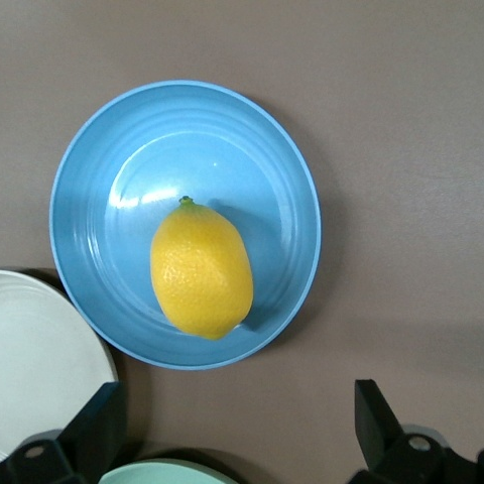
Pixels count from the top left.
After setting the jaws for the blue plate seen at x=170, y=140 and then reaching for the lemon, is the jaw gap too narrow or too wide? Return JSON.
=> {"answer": "too wide"}
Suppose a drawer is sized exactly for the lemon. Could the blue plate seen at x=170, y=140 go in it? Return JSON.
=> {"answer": "no"}
